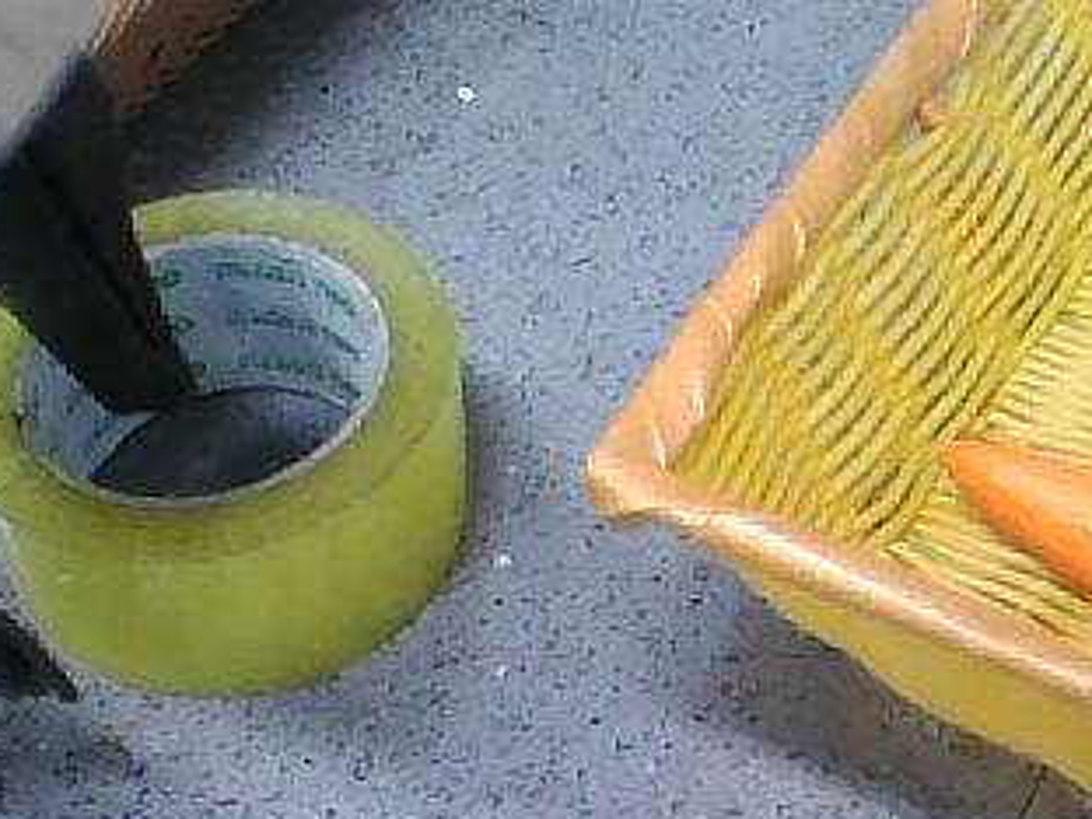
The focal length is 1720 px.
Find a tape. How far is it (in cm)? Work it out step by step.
Position in the image: (211, 582)
Edge pixels: (3, 558), (457, 331)
Span in pixels = sqrt((457 - 3)^2 + (558 - 331)^2) = 508 px
Real span: about 10.7 cm
Distance from the camera = focal length * real span / span in pixels = 1720 * 10.7 / 508 = 36.2 cm
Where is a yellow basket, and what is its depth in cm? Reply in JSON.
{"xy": [1037, 246], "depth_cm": 39.8}
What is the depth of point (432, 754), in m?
0.359
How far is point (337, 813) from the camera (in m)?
0.353
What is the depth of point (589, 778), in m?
0.351
